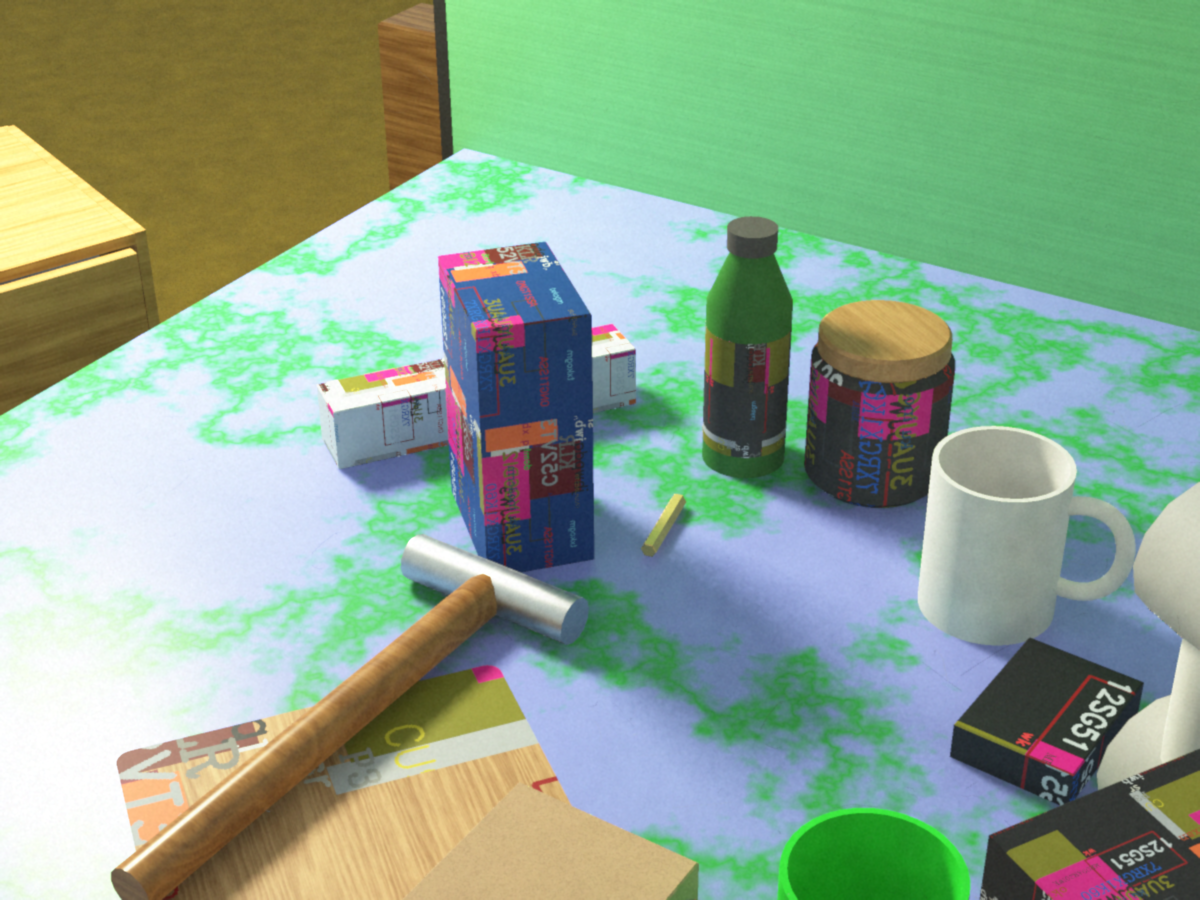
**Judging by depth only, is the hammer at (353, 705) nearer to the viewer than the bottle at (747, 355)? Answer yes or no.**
Yes

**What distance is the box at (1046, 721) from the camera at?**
89.7 cm

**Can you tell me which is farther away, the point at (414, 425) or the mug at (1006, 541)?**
The point at (414, 425)

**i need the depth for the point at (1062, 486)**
94.7 cm

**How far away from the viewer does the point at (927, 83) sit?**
130.7 cm

